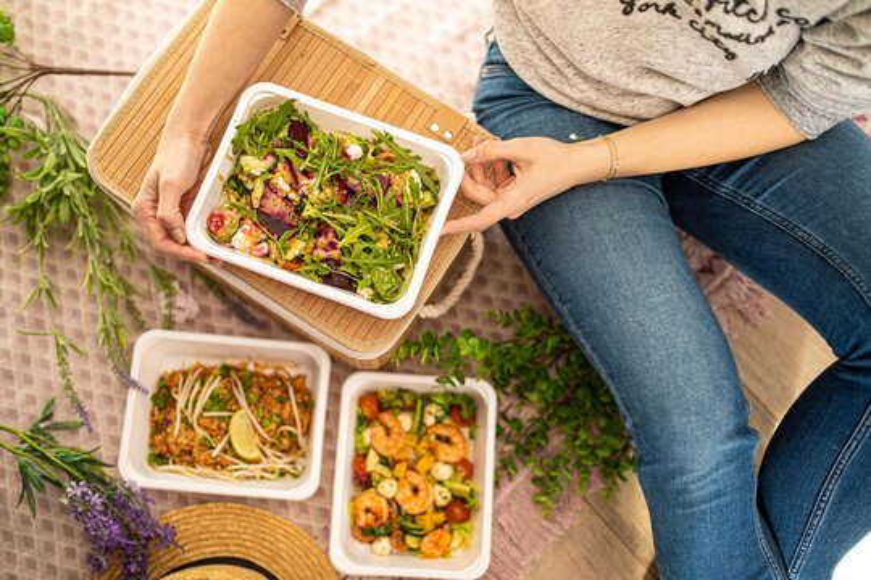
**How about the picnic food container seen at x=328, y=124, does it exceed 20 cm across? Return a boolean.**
false

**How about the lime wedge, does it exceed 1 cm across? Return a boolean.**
true

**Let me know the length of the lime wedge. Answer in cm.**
It's 5.2 cm long.

